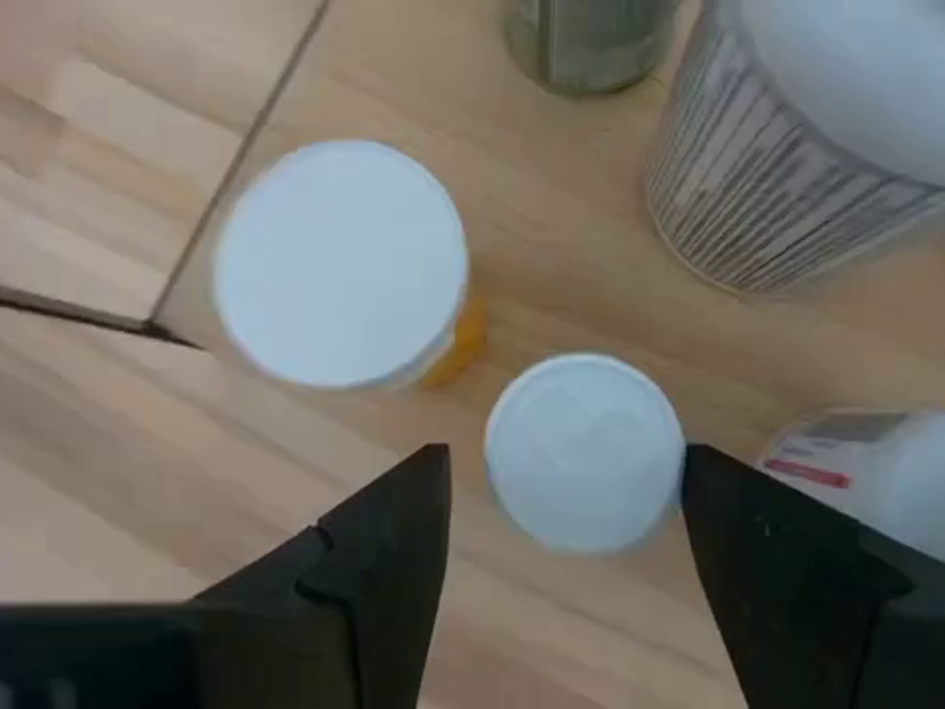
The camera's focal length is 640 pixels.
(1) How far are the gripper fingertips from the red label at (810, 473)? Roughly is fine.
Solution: 54 mm
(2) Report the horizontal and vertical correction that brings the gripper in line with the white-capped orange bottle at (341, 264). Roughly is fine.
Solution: left by 40 mm / up by 32 mm
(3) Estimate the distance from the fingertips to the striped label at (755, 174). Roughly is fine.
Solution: 59 mm
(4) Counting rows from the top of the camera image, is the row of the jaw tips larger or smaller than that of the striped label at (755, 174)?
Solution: larger
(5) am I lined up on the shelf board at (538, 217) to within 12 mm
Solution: no
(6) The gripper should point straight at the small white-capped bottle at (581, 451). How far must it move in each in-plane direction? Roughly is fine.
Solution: right by 0 mm / up by 5 mm
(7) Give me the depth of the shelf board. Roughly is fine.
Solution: 180 mm
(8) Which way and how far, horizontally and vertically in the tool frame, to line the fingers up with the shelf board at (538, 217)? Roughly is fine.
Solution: left by 4 mm / up by 30 mm
